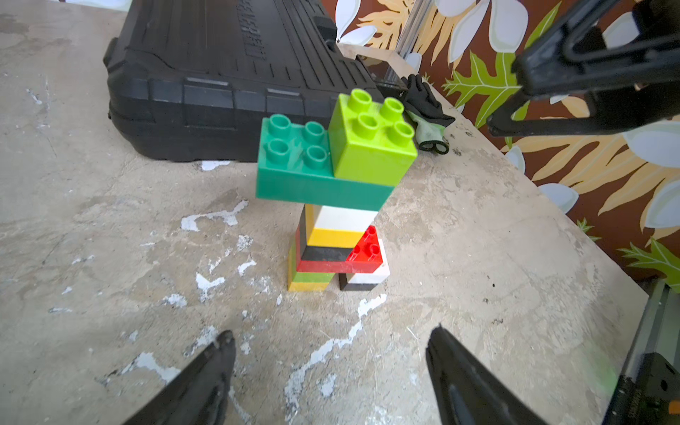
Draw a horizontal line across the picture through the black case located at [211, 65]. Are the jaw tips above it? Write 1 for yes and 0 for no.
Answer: 0.
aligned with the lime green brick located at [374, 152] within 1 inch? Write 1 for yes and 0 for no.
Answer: 0
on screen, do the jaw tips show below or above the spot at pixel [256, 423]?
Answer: The jaw tips appear above the spot at pixel [256, 423] in the photo.
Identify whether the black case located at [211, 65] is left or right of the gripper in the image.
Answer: left
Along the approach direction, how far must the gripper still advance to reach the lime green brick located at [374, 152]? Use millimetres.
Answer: Estimated 32 millimetres.
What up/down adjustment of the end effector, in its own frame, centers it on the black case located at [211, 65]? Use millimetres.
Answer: You'd move 99 millimetres up.
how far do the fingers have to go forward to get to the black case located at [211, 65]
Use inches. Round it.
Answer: 8 inches in the pointing direction.
